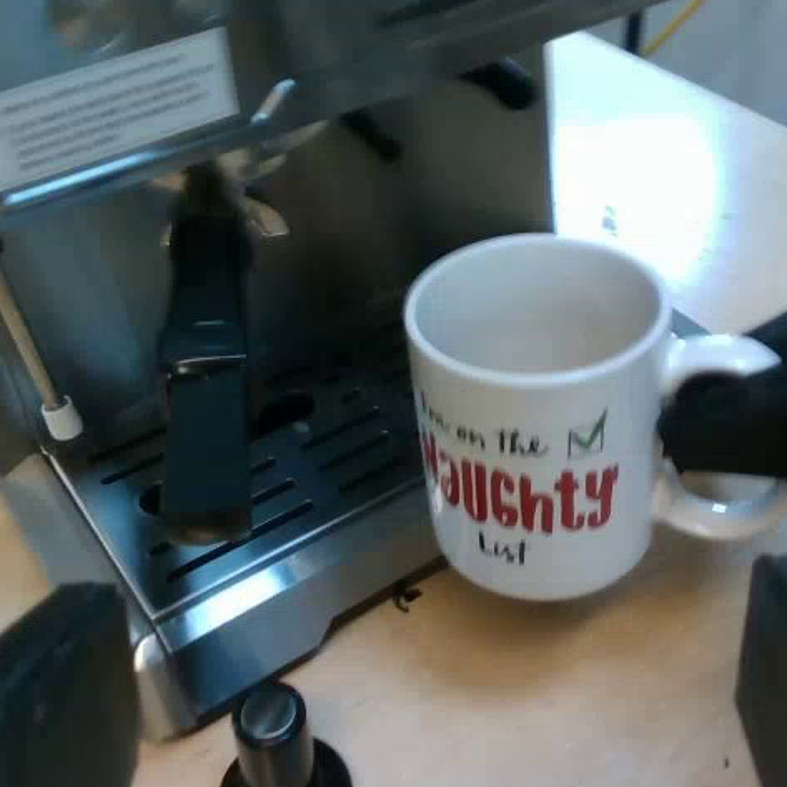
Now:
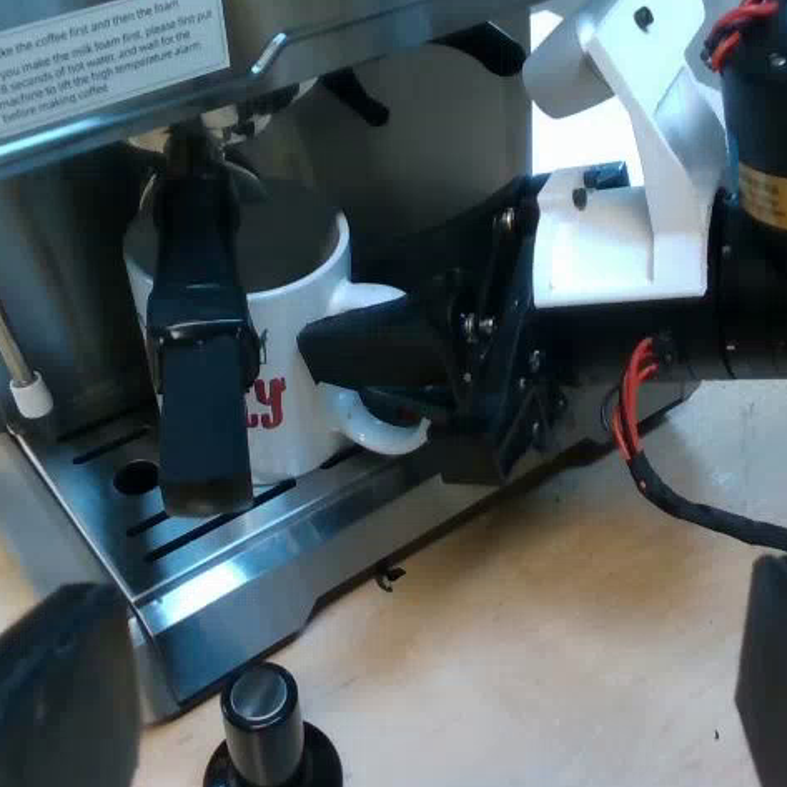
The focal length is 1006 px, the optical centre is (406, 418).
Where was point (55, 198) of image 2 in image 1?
[85, 232]
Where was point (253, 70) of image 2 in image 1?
[260, 116]
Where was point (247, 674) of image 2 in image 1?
[258, 692]
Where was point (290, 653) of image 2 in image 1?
[306, 671]
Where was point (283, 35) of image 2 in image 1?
[290, 82]
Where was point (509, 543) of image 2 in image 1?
hidden
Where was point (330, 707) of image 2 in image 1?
[343, 726]
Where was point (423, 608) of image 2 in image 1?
[439, 629]
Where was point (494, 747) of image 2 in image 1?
[504, 769]
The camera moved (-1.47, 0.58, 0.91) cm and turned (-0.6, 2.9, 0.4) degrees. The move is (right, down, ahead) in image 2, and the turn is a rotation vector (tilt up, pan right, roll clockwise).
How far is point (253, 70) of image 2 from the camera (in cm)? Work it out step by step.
Same point in image 1: (260, 116)
Lens distortion: small
With the camera's turn undone = (260, 116) rotated by (0.6, -2.9, -0.4) degrees = (205, 103)
Disparity in x = 205 - 253 = -48 px
Pixels from centre = 205 - 406 = -201 px
Depth = (focal length × move right - pixels from centre × move ahead) / disparity = (1006 × (-1.47) - (-201) × 0.91) / (-48) = (-1478.82 - (-182.91)) / (-48) = -1295.91 / (-48) = 27.0 cm
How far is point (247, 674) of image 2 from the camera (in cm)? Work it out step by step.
Same point in image 1: (258, 692)
Lens distortion: small
With the camera's turn undone = (258, 692) rotated by (0.6, -2.9, -0.4) degrees = (208, 684)
Disparity in x = 208 - 247 = -39 px
Pixels from centre = 208 - 406 = -198 px
Depth = (focal length × move right - pixels from centre × move ahead) / disparity = (1006 × (-1.47) - (-198) × 0.91) / (-39) = (-1478.82 - (-180.18)) / (-39) = -1298.64 / (-39) = 33.3 cm
